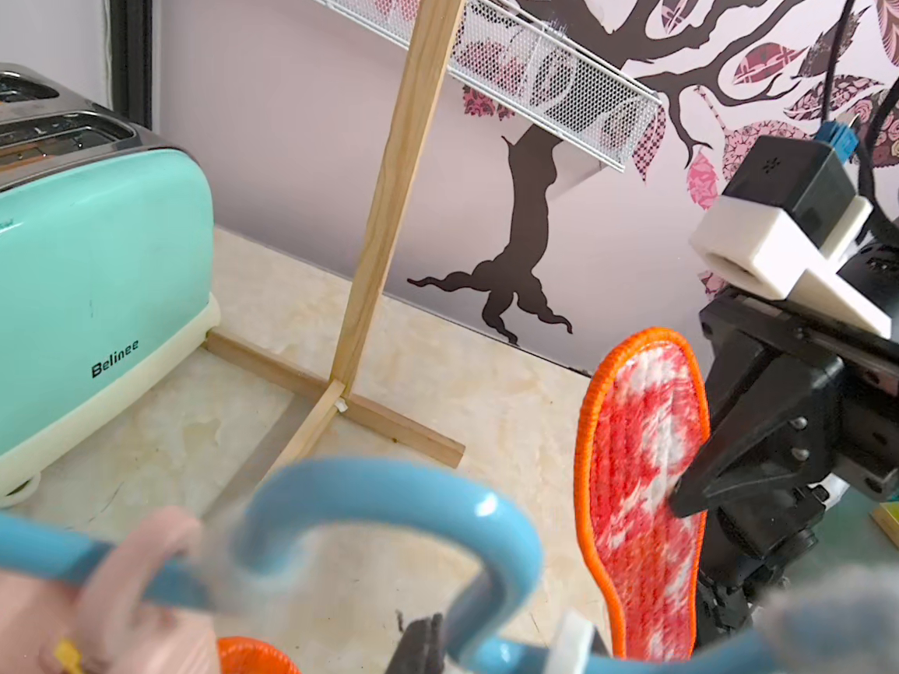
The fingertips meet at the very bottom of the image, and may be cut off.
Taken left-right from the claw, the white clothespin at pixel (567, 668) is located 1 cm to the right.
